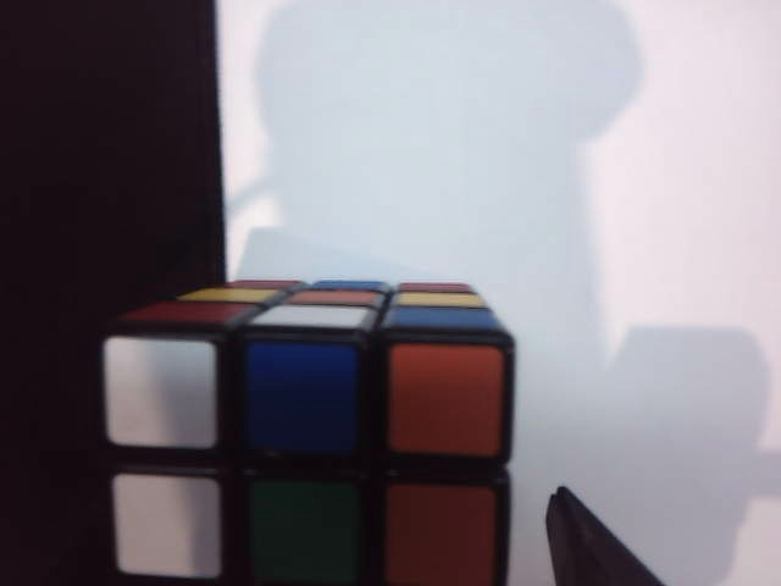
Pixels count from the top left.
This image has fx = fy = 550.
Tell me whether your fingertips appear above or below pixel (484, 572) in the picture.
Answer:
above
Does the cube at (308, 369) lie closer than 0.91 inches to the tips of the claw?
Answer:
nope
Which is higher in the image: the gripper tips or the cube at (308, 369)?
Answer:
the cube at (308, 369)
